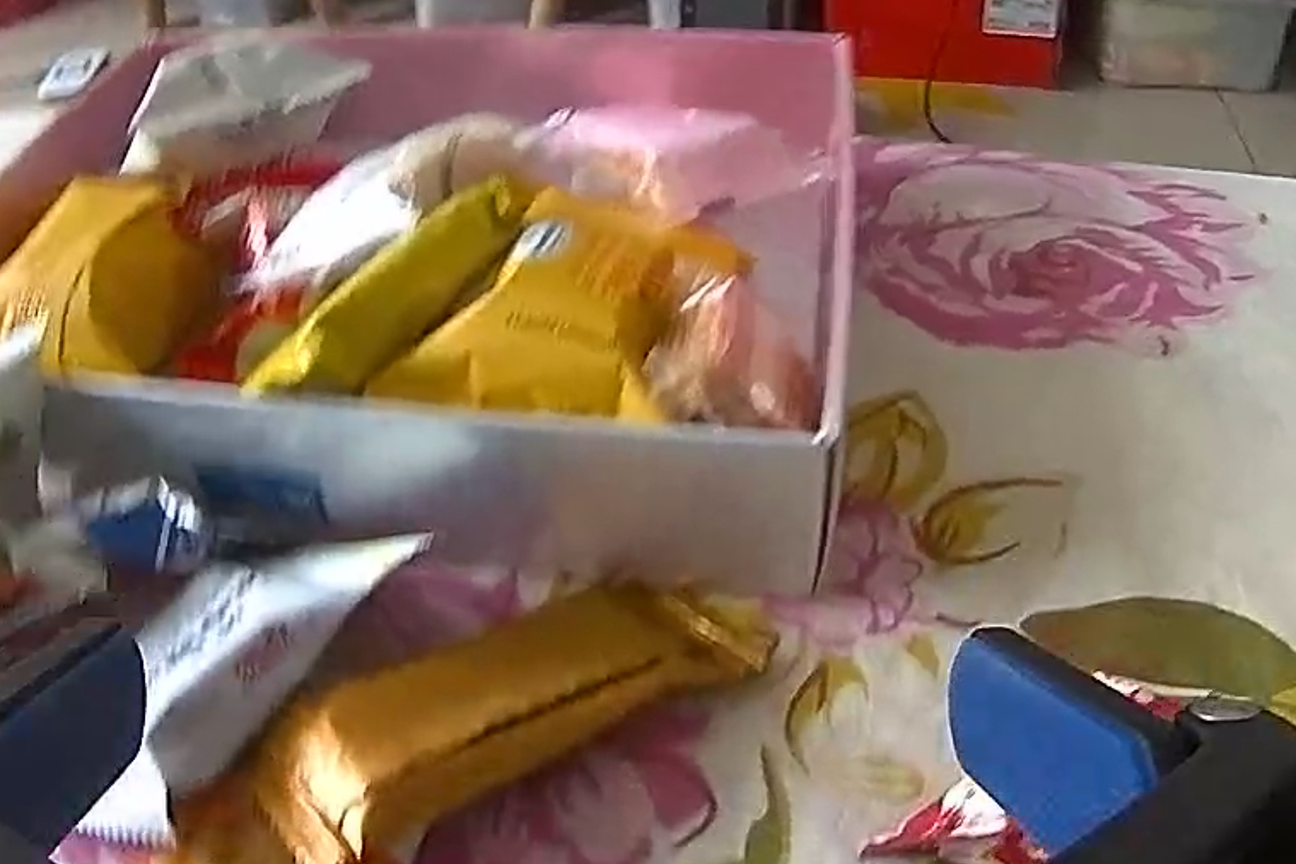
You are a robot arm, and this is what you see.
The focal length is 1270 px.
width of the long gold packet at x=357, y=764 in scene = 2.8 centimetres
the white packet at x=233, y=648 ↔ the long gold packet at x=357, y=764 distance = 3.5 centimetres
